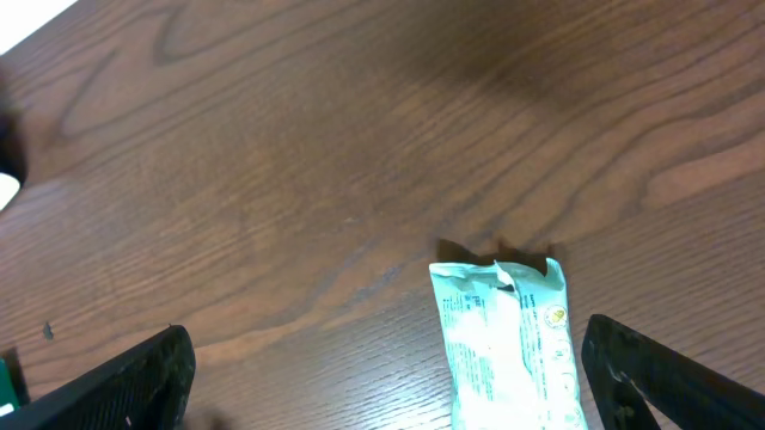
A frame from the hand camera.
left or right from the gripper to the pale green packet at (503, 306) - right
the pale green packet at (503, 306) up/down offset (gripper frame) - down by 6.7 cm
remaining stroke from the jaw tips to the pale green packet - 10.5 cm
